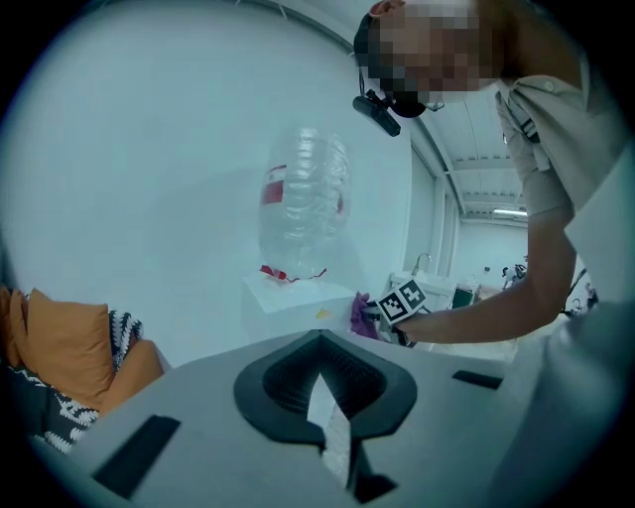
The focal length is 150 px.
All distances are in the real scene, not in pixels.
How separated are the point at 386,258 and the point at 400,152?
112.5 centimetres

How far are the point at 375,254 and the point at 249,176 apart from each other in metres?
0.989

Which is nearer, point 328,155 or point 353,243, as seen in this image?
point 328,155

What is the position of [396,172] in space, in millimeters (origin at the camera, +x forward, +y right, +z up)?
(1223, 748, 782)

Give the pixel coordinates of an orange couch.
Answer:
[69,347]

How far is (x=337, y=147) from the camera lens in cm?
38.7

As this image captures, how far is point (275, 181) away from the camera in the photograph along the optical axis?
36.6 centimetres

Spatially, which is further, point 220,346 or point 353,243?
point 353,243

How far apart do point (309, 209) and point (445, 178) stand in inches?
151.62

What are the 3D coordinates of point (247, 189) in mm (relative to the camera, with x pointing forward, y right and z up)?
(564, -294, 273)

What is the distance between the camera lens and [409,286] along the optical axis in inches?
11.57

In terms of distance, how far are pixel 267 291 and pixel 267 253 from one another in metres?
0.104

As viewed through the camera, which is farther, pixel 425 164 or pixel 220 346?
pixel 425 164

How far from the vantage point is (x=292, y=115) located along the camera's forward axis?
24.29 inches

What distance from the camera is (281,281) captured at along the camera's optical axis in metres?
0.411

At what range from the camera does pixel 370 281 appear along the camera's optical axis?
112.4 centimetres

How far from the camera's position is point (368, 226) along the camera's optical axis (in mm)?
1037

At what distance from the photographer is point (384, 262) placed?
1.220 m
